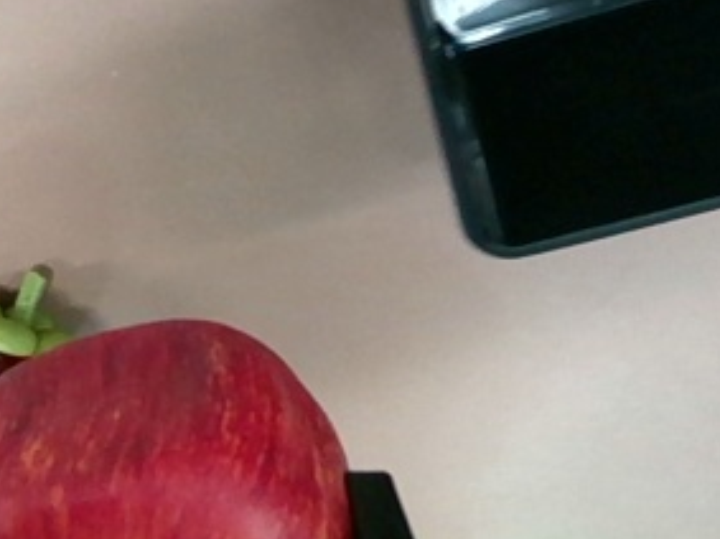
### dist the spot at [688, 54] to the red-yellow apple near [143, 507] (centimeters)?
~23.6 cm

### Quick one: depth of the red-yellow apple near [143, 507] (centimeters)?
~13.2 cm

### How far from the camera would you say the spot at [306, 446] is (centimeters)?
~14.9 cm

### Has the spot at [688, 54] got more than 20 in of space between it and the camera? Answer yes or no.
no

